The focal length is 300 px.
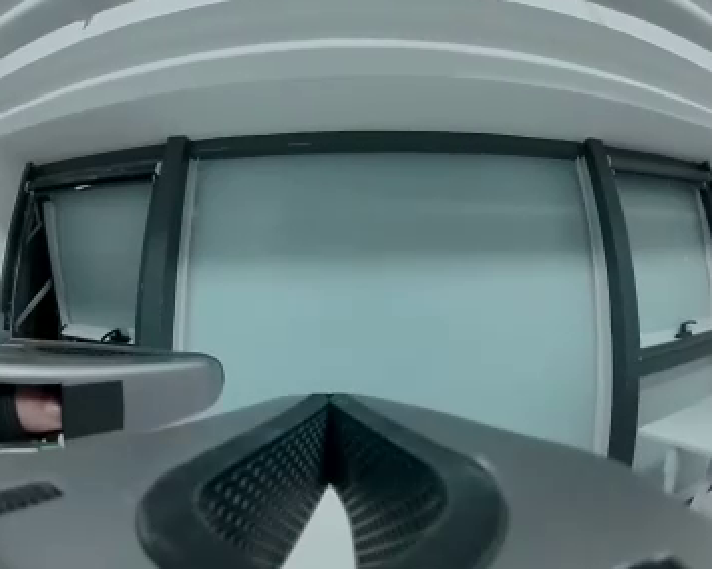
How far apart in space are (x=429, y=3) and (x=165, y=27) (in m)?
0.822

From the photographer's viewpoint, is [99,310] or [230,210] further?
[99,310]

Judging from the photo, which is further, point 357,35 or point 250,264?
point 250,264

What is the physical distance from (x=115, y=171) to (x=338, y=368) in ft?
3.719

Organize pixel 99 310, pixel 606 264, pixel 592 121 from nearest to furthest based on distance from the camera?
pixel 592 121
pixel 606 264
pixel 99 310

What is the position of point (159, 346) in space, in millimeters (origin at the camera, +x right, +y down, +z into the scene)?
(-631, 217, 874)

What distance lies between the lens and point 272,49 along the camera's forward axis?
0.737 m

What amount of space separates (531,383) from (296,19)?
1.431m

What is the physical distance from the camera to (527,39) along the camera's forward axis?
2.489 ft

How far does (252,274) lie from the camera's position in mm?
995

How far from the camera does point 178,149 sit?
3.072 ft

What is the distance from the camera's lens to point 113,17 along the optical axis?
1.831ft

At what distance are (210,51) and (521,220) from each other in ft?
4.038

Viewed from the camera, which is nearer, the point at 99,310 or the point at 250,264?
the point at 250,264

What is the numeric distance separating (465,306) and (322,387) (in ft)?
1.785

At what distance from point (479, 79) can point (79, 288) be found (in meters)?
1.802

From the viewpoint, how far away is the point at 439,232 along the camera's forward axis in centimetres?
103.8

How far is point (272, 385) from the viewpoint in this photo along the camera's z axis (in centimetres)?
97.0

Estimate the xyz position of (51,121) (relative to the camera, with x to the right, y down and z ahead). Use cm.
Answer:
(-108.5, -56.2, 68.4)

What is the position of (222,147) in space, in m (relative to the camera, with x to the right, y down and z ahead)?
(-0.488, -0.500, 0.981)

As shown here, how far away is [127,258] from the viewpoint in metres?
1.043

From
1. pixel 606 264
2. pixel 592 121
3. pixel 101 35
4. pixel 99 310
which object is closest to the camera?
pixel 101 35

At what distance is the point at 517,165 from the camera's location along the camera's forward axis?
107.6cm
